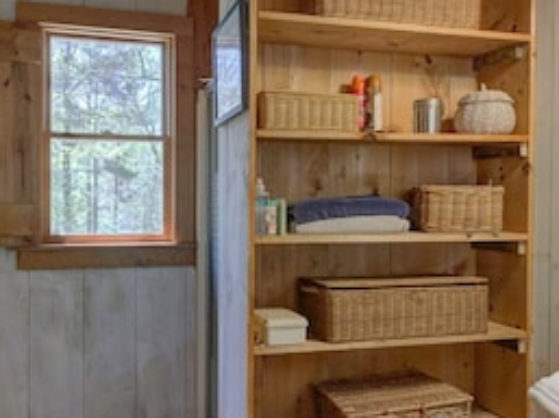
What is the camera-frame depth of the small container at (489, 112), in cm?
199.9
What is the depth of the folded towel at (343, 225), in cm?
194.7
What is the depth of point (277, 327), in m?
1.848
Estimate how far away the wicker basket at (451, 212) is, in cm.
200.8
